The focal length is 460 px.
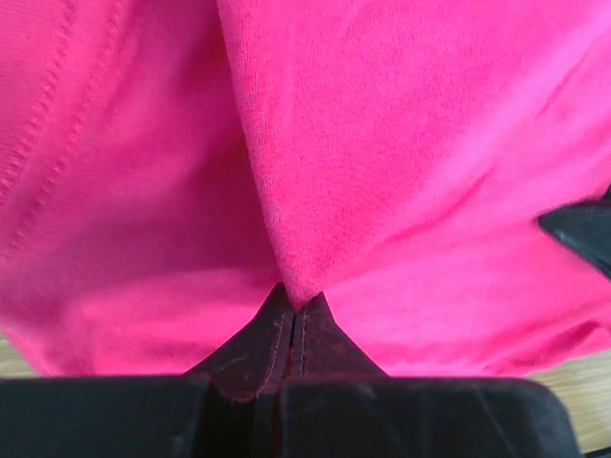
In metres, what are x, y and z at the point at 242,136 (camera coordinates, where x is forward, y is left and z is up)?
(0.131, 0.018, 0.026)

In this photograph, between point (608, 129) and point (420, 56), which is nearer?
point (420, 56)

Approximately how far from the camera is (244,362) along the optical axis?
8.3 cm

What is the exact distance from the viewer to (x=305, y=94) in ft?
0.42

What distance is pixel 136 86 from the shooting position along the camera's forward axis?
4.60 inches

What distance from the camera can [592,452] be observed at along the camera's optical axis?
45.2cm

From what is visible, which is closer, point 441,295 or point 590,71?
point 590,71

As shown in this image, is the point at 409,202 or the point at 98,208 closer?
the point at 98,208

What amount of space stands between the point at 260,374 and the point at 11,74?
0.09 meters

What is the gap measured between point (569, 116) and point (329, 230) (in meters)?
0.10

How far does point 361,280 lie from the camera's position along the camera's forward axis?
0.577 feet

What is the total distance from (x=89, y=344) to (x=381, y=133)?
0.12 m

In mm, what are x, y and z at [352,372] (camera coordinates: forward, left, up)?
(77, -8, -25)

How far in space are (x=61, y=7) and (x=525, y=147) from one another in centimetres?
15.1

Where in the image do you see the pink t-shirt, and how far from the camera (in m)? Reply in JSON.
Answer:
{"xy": [327, 131], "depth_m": 0.136}

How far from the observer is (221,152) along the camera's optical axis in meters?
0.13

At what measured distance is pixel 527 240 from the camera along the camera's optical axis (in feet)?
0.66

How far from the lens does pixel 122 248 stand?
136mm
